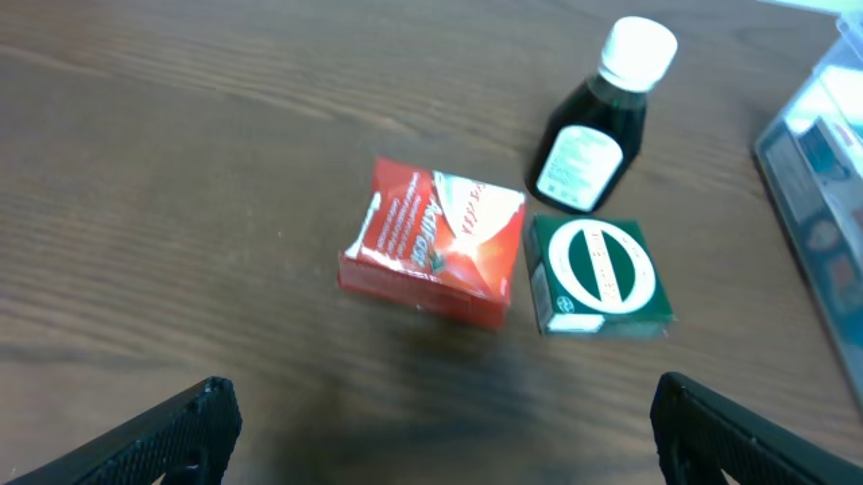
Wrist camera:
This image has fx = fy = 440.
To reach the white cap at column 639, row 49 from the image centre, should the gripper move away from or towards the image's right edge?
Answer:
Towards.
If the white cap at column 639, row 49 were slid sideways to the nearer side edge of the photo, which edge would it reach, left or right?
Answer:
Right.
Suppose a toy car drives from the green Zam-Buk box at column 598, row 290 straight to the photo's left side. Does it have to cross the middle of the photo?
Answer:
Yes.
